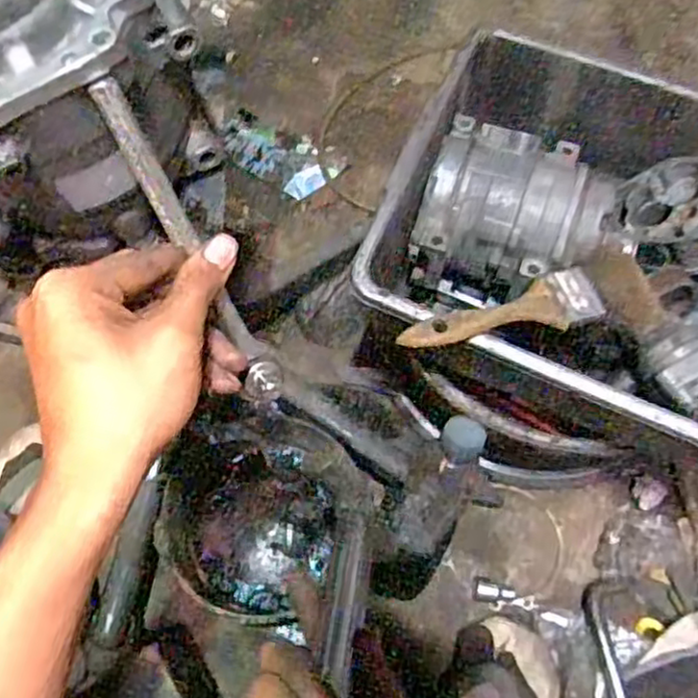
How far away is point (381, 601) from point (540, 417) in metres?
0.239

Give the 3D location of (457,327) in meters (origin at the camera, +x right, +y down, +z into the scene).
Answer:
(0.076, -0.015, 0.514)

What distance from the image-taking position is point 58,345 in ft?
0.960

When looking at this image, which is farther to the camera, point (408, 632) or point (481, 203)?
point (408, 632)

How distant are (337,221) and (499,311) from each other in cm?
39.6

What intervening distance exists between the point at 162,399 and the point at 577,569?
1.887 feet

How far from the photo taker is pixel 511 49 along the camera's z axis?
0.654 m

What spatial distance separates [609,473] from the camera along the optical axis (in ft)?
2.499

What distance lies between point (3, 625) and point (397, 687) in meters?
0.475

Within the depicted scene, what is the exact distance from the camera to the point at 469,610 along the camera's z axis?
2.341 ft

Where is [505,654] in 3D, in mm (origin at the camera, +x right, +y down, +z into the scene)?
(148, 289, 688)

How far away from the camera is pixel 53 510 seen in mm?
284

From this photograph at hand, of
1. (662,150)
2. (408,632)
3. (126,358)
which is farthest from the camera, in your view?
(408,632)

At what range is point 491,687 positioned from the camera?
2.174 ft

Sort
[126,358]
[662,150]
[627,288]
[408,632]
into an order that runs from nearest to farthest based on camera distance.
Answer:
[126,358]
[627,288]
[662,150]
[408,632]

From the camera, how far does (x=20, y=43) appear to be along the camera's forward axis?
0.918 feet

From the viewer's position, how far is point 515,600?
72.2 centimetres

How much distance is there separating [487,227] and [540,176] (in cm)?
5.7

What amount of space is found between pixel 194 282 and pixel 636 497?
591 millimetres

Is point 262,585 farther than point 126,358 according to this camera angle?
Yes

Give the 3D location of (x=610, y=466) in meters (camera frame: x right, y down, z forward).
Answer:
(0.272, 0.123, 0.762)

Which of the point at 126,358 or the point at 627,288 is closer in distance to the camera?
the point at 126,358

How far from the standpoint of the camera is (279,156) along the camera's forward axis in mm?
911
